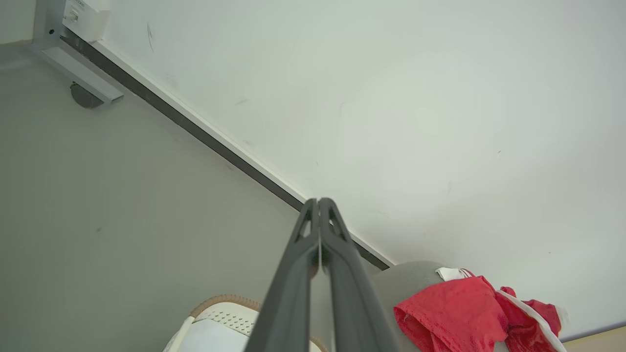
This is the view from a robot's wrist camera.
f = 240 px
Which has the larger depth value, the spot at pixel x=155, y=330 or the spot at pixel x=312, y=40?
The spot at pixel x=312, y=40

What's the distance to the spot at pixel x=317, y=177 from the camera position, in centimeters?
About 78.0 centimeters

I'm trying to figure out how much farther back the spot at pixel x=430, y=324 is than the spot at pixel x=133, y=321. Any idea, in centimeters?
About 9.5 centimeters

